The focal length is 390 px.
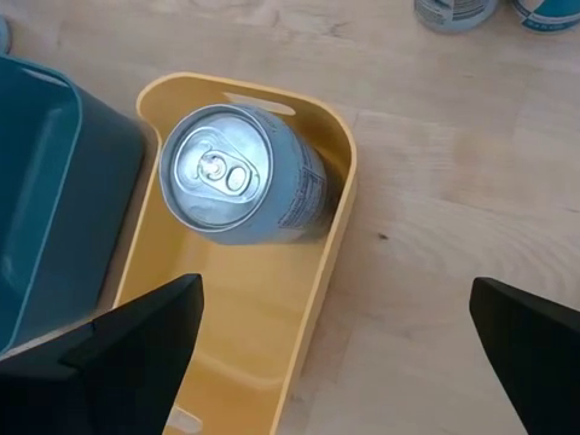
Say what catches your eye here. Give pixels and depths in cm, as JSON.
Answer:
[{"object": "silver can", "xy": [230, 172], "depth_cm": 16.4}]

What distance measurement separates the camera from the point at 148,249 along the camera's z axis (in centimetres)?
27.7

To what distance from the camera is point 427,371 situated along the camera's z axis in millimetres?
249

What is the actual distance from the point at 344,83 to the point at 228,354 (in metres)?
0.215

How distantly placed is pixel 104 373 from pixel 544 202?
25.4cm

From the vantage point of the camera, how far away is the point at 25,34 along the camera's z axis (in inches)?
15.27

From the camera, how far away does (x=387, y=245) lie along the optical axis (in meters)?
0.263

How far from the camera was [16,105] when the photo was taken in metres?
0.339

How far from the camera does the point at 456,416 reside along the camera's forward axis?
24.2 centimetres

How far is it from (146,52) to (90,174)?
0.133 meters

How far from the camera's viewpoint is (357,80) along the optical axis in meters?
0.277

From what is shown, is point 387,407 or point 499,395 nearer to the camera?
point 499,395

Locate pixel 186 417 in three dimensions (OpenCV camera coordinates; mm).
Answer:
(-64, 124, 242)

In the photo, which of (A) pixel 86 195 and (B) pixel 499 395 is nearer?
(B) pixel 499 395

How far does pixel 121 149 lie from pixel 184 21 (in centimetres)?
12.4

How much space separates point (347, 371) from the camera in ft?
0.873

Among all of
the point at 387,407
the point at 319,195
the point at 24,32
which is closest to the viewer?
the point at 319,195

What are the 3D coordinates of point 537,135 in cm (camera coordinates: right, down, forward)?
(15.3, -5.1, 23.7)
